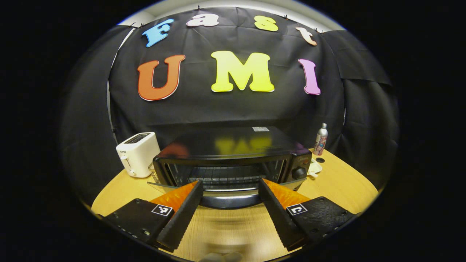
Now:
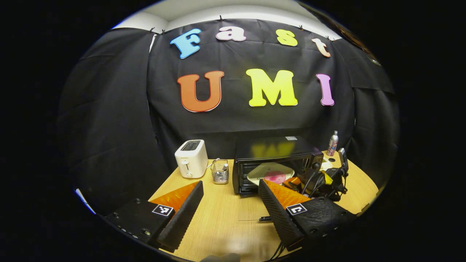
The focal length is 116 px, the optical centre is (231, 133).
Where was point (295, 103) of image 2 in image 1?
[271, 89]
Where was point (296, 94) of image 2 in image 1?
[272, 79]
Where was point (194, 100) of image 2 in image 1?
[151, 87]
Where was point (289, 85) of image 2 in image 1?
[263, 68]
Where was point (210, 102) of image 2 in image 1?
[167, 88]
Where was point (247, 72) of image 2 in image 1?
[213, 54]
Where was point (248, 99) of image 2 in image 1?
[210, 84]
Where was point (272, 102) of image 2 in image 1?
[241, 87]
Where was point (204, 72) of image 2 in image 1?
[165, 57]
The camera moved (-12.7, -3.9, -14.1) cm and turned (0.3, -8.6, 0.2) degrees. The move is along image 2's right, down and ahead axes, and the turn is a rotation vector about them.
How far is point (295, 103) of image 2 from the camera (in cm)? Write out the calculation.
Same point in image 1: (271, 89)
Lens distortion: too large to triangulate
Depth by eye ≈ 66.6 cm
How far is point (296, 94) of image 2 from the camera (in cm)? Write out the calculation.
Same point in image 1: (272, 79)
Lens distortion: too large to triangulate
Depth by eye ≈ 65.0 cm
